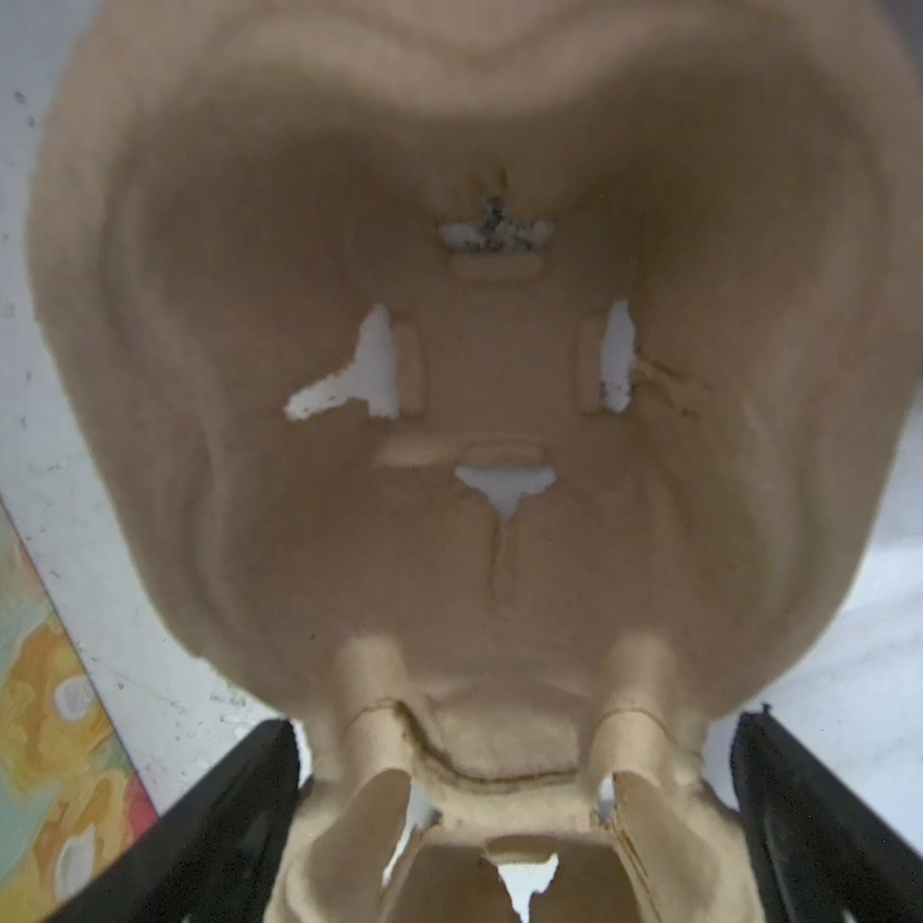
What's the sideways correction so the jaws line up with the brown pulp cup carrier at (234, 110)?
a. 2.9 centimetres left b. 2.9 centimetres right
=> a.
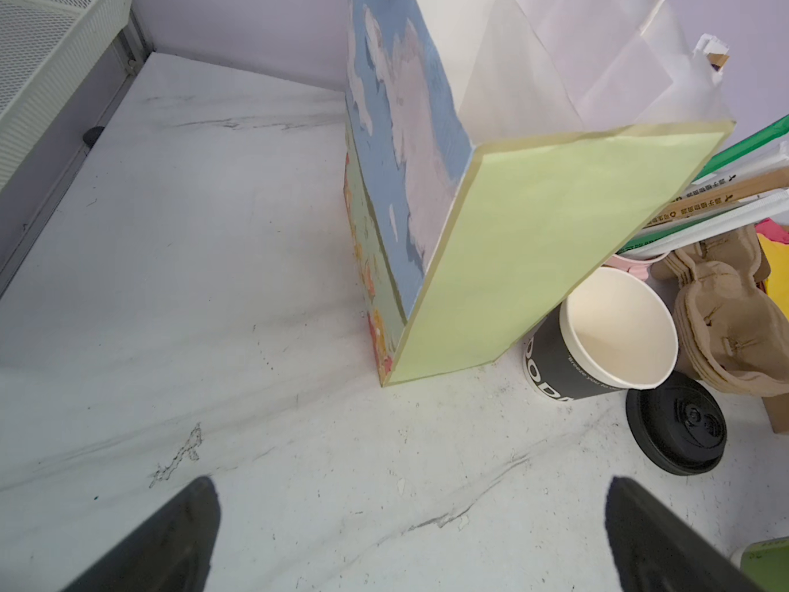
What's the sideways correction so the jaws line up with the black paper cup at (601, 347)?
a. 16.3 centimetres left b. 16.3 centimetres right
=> b.
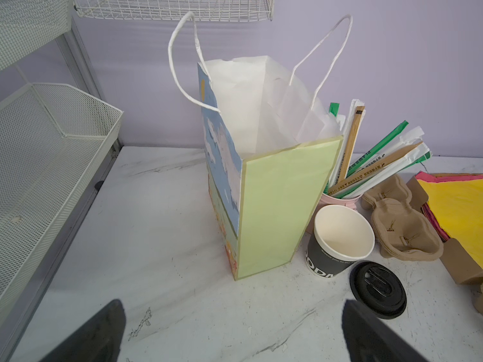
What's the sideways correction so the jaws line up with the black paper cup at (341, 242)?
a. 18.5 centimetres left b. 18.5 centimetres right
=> b.
